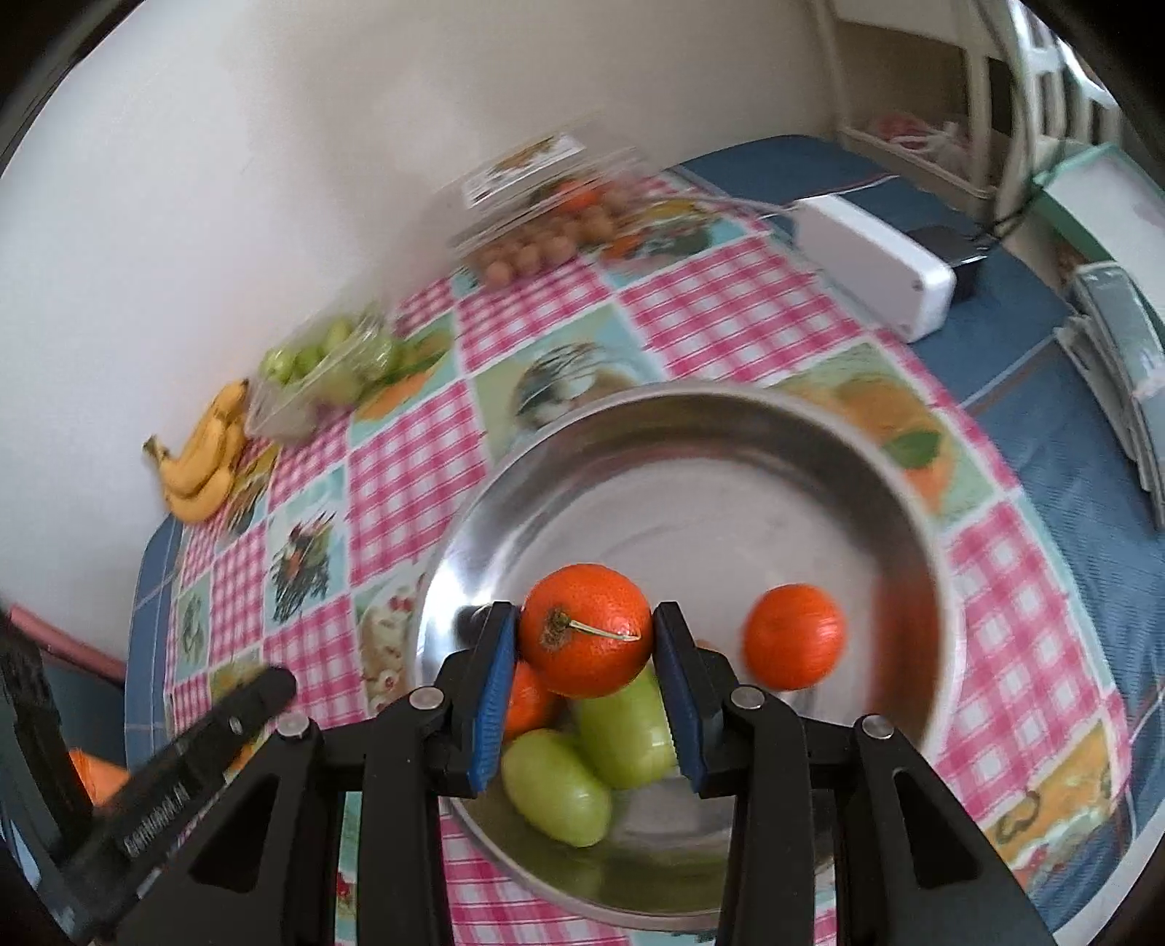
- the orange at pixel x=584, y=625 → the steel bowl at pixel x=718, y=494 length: 5 inches
